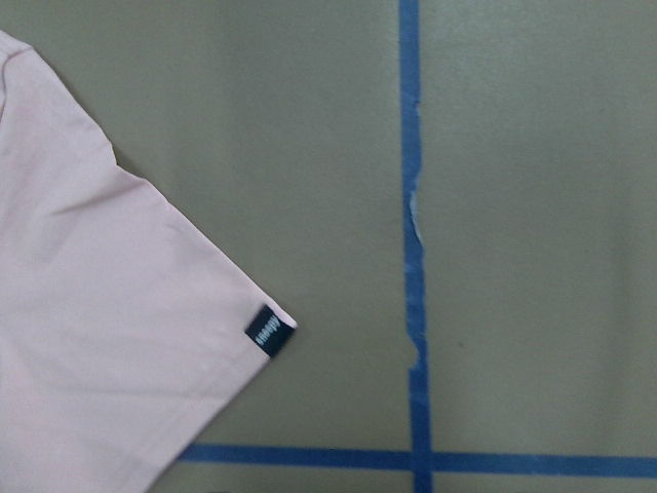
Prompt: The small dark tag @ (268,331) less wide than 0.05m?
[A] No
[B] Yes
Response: B

